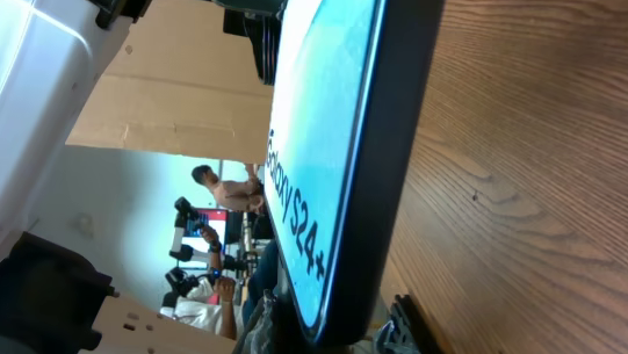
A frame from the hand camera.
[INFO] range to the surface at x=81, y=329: 23.5 cm
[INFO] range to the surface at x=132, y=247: 397.7 cm
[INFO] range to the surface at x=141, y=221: 395.7 cm
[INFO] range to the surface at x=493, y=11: 38.9 cm
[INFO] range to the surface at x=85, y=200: 383.7 cm
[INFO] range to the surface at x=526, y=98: 33.7 cm
